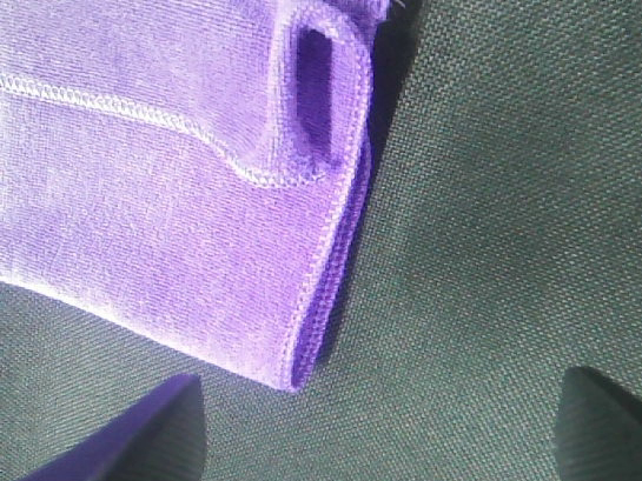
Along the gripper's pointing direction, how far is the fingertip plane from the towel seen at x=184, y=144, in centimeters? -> roughly 8.7 cm
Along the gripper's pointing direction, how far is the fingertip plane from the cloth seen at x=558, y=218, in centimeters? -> roughly 6.6 cm
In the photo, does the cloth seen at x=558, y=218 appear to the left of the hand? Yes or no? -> no
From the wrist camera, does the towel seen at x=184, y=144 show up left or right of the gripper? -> left
